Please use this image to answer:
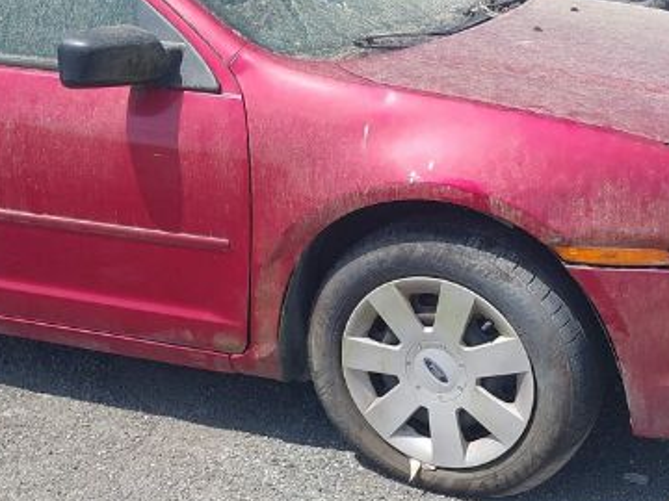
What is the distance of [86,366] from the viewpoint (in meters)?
4.31

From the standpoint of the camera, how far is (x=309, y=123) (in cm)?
335

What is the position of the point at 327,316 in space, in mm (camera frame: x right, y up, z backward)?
(-18, -167, -3423)

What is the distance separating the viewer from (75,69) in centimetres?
330

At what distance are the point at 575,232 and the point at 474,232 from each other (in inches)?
10.2

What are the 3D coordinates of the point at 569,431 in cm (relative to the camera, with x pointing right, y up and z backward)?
(55, -43, -325)

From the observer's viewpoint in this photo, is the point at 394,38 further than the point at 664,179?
Yes

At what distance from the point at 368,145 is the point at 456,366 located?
579 mm

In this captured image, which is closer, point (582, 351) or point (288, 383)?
point (582, 351)

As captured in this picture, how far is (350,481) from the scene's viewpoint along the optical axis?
139 inches

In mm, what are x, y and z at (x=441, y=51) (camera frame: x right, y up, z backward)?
(287, 540, -3653)

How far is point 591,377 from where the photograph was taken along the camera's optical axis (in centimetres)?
323

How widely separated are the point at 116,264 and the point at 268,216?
50cm

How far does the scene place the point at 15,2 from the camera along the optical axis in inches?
148

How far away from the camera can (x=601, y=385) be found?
3280mm

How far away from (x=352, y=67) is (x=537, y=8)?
109 centimetres

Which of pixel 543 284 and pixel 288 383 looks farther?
pixel 288 383

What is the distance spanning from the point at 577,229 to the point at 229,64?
985 mm

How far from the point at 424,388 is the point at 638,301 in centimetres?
57

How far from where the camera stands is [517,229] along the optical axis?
10.6 ft

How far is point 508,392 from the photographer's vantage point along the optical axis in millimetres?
3342
